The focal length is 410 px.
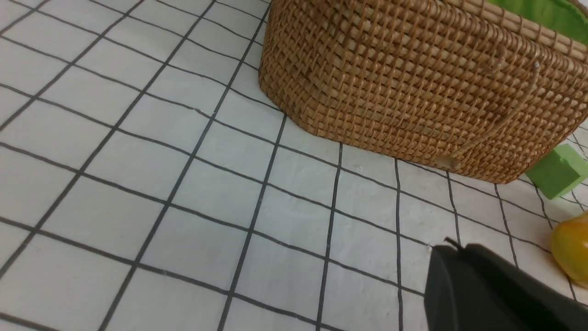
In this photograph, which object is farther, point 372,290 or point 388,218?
point 388,218

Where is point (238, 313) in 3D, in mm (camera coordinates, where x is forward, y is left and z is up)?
(199, 27, -68)

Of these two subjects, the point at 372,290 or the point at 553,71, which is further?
the point at 553,71

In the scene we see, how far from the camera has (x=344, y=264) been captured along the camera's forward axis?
0.241m

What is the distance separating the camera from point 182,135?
0.861ft

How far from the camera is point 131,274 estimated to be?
19.3 cm

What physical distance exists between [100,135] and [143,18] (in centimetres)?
13.6

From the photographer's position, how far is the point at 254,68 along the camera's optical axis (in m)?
0.339

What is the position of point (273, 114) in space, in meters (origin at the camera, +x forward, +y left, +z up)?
(0.309, 0.017, 0.042)

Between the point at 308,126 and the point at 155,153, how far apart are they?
11.2 cm

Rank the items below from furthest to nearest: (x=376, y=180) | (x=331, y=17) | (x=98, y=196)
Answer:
(x=376, y=180) > (x=331, y=17) > (x=98, y=196)

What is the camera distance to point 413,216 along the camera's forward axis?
289 mm

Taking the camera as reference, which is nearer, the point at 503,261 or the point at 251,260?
the point at 503,261

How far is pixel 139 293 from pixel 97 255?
2.7 centimetres

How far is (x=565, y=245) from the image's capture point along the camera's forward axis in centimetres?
29.5

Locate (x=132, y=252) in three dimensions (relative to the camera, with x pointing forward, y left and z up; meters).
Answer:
(0.200, 0.078, -0.039)

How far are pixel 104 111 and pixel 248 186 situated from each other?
0.099 meters

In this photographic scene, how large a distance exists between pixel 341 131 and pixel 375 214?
68 mm

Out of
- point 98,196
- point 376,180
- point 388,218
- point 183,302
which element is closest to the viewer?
point 183,302

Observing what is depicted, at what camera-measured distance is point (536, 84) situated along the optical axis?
10.97 inches

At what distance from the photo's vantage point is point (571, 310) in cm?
8.2

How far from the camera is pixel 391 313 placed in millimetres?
229

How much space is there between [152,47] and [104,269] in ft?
0.605
